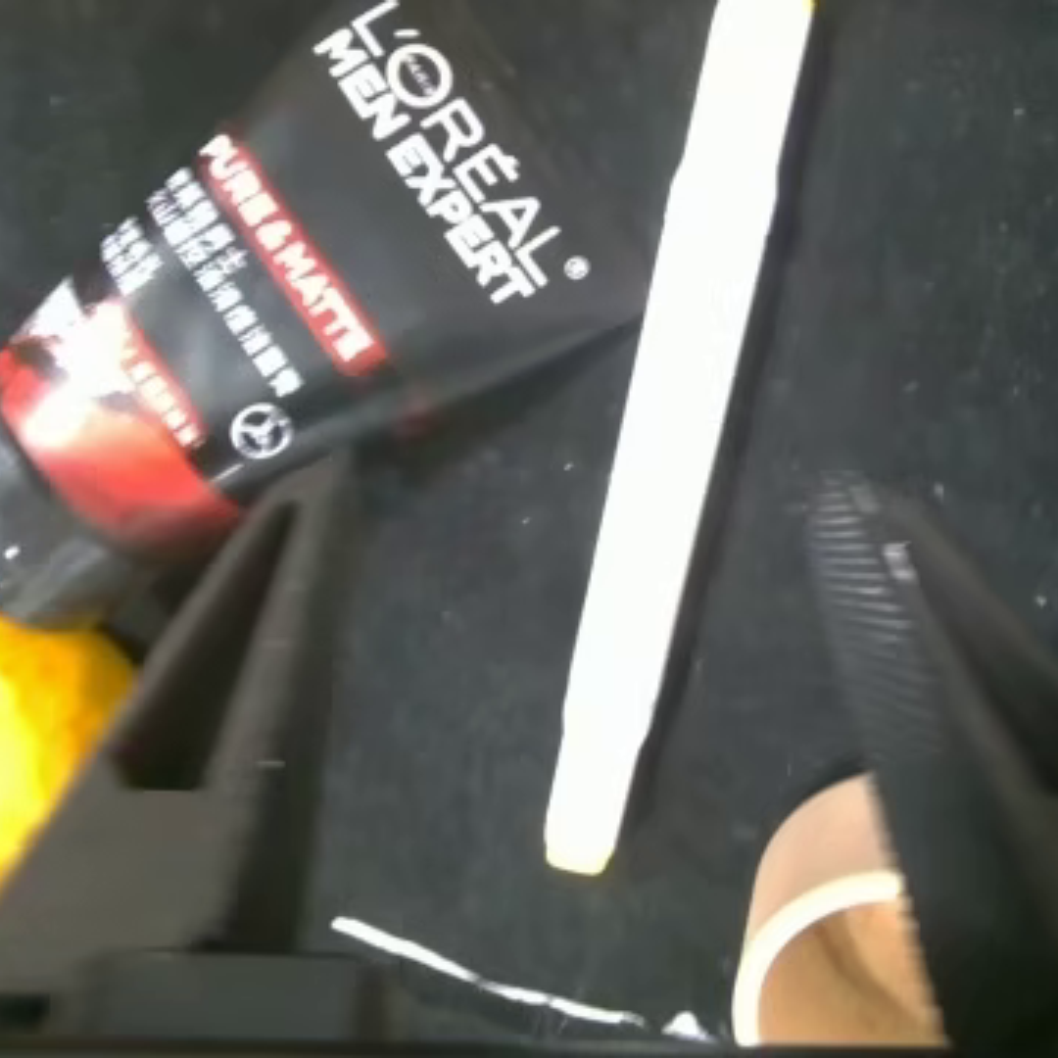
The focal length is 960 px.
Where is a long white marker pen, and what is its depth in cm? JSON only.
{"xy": [718, 216], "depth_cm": 14.5}
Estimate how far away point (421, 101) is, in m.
0.157
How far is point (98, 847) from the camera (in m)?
0.076
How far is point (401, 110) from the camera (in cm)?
15.7
